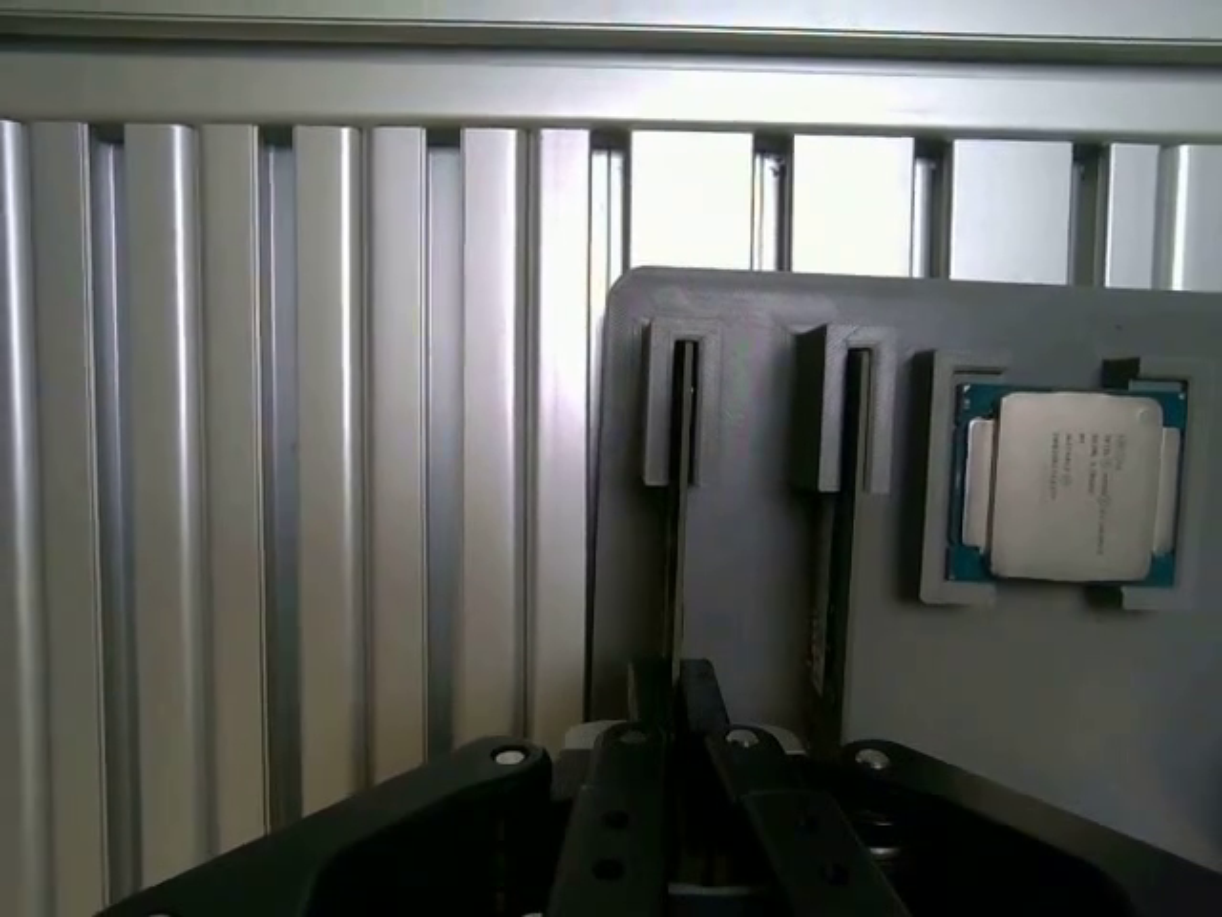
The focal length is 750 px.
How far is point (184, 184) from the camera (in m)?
0.179
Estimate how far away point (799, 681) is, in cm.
18.1
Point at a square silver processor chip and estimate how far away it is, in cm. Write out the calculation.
Position in the image: (1075, 453)
Opposite edges: (1069, 579), (1081, 394)
Span in pixels = √((1081 - 1069)² + (579 - 394)²) = 185 px
Real span ≈ 4.1 cm
Distance = focal length · real span / span in pixels = 750 · 4.1 / 185 = 16.6 cm
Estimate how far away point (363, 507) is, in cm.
18.6
